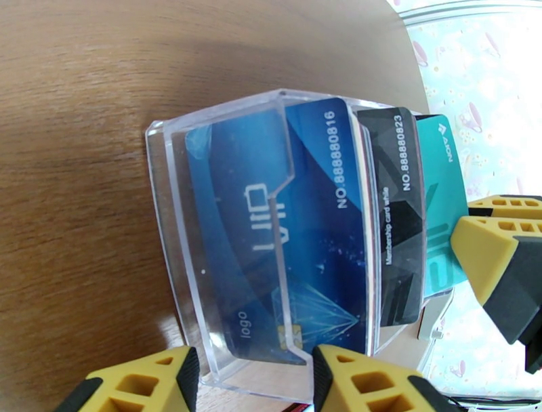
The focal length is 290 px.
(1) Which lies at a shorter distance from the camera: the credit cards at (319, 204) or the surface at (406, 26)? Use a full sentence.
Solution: Of the credit cards at (319, 204) and the surface at (406, 26), the camera is closer to the credit cards at (319, 204).
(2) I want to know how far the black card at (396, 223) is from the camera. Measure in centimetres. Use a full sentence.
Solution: From the lens, the black card at (396, 223) is about 8.6cm away.
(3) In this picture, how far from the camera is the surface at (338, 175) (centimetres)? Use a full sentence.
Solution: From the viewpoint of this photo, the surface at (338, 175) is 6.9cm away.
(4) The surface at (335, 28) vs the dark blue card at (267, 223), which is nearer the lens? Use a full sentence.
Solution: Checking the surface at (335, 28) against the dark blue card at (267, 223), the one with less depth is the dark blue card at (267, 223).
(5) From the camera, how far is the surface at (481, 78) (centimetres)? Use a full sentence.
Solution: In this image, the depth of the surface at (481, 78) is roughly 38.9cm.
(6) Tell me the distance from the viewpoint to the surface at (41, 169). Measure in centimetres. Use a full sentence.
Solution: The range from the camera to the surface at (41, 169) is 6.4cm.
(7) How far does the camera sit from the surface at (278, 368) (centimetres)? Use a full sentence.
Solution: The range from the camera to the surface at (278, 368) is 8.7cm.
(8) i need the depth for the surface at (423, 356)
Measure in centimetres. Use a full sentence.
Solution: By my estimate, the surface at (423, 356) is 46.5cm from the camera.
